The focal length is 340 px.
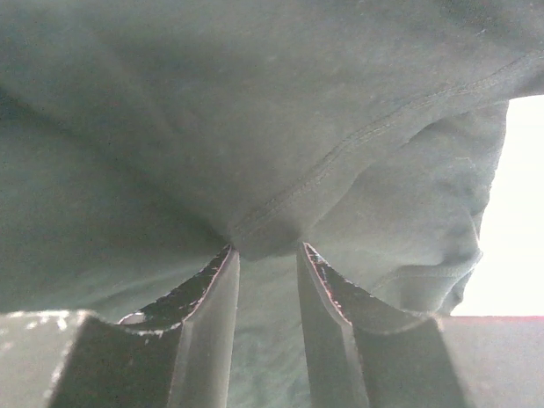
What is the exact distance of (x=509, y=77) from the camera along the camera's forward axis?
161mm

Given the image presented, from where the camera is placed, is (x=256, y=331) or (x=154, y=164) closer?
(x=154, y=164)

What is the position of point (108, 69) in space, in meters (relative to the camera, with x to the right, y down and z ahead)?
(-0.051, -0.042, 0.108)

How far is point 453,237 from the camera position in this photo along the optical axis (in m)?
0.22

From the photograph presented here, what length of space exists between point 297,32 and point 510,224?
0.26 metres

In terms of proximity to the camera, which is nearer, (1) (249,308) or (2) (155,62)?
(2) (155,62)

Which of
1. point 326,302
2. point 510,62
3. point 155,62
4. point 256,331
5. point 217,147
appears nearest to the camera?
point 326,302

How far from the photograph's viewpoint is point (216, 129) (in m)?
0.13

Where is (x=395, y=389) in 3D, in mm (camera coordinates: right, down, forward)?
(14, 21, 40)

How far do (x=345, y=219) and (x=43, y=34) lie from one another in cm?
14.3

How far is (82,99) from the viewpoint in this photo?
110mm

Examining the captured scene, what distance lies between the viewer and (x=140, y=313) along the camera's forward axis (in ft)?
0.25

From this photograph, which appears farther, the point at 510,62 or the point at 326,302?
the point at 510,62

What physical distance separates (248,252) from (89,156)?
0.256 ft

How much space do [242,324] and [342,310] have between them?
13.0cm

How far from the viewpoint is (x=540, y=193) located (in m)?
0.28

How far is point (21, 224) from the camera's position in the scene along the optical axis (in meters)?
0.12

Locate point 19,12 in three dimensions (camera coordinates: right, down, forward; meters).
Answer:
(-0.067, -0.050, 0.091)

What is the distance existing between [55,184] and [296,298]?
0.455 feet

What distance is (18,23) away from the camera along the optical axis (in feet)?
0.30

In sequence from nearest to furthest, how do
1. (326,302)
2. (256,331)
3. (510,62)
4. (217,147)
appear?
1. (326,302)
2. (217,147)
3. (510,62)
4. (256,331)

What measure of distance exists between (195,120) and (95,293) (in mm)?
87

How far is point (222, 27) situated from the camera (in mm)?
111
